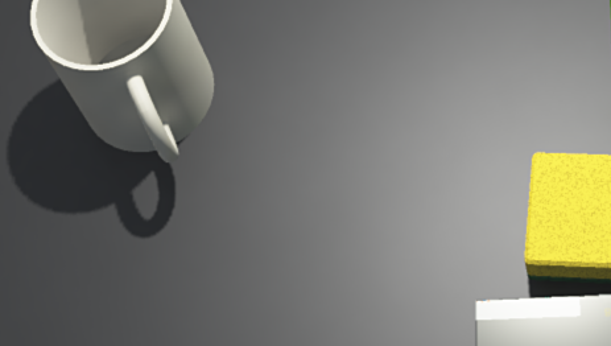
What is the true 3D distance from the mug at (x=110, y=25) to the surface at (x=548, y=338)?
approx. 13.5 in
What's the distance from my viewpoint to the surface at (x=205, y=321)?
approx. 40.6 in
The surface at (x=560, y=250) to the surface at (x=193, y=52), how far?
approx. 9.8 in
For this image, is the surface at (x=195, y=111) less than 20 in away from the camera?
no
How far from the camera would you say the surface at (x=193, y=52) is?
approx. 41.4 in
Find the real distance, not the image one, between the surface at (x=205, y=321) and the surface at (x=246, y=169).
approx. 3.9 in
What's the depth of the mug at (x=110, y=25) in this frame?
approx. 43.3 in
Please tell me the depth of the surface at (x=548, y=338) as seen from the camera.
approx. 37.7 in
